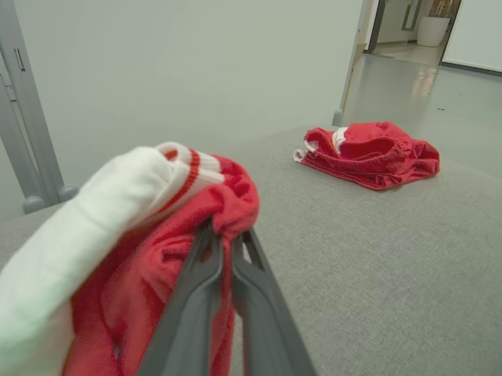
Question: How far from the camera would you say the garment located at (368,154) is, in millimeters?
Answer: 385 mm.

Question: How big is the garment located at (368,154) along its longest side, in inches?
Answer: 7.4 in.

